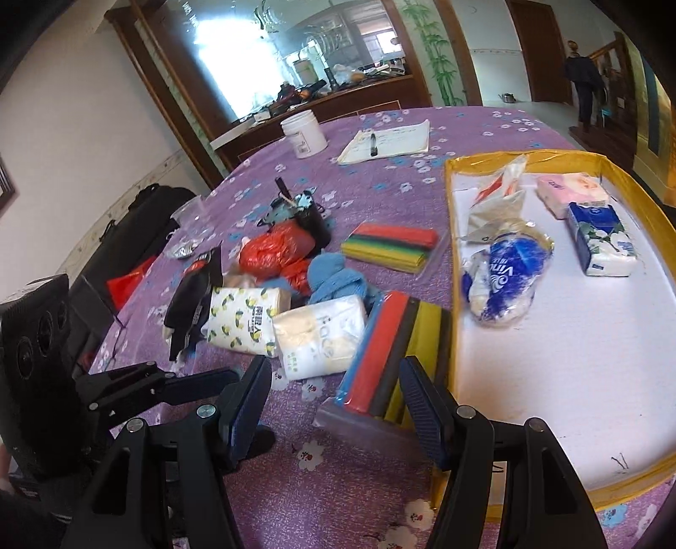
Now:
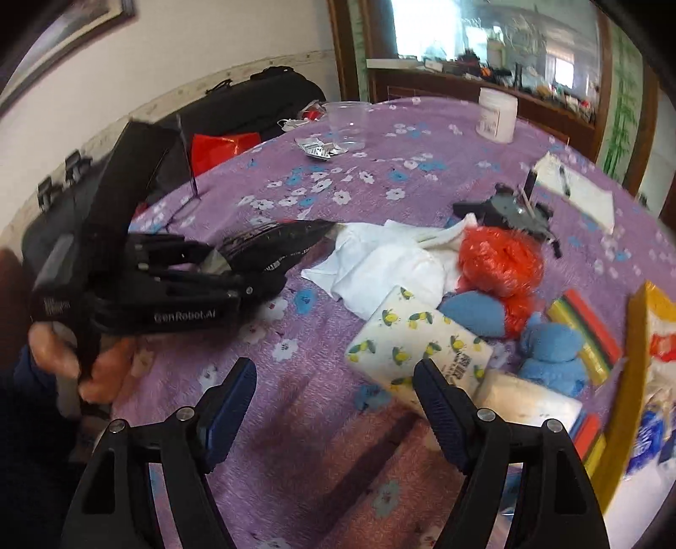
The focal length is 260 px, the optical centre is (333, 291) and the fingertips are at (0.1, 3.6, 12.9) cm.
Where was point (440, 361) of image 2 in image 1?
[245, 319]
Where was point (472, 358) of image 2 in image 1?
[263, 305]
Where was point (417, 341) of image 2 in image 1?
[229, 315]
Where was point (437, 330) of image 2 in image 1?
[237, 301]
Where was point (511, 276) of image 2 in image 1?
[267, 259]
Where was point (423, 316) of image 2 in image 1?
[228, 299]
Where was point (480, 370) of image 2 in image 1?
[271, 310]
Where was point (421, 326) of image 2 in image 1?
[229, 305]
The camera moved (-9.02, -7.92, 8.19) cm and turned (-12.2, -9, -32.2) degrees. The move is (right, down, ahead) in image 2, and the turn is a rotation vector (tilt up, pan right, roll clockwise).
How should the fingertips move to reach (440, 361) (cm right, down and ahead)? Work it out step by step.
Match in image 1: (245, 319)
Lens distortion: too large to triangulate
Estimated depth ≈ 12.3 cm
Right of the camera ≈ 5.5 cm
Down from the camera ≈ 3.6 cm
Offset = (right, down, depth) − fingertips = (5.5, 3.6, 12.3) − (0.1, 3.6, 12.9) = (5.4, 0.0, -0.6) cm
If I closed now, would that point be between the fingertips? no
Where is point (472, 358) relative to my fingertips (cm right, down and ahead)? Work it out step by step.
Match in image 1: (263, 305)
Lens distortion: too large to triangulate
Estimated depth ≈ 12.0 cm
Right of the camera ≈ 7.4 cm
Down from the camera ≈ 3.6 cm
Offset = (right, down, depth) − fingertips = (7.4, 3.6, 12.0) − (0.1, 3.6, 12.9) = (7.3, 0.0, -0.9) cm
If I closed now, would that point be between the fingertips? no
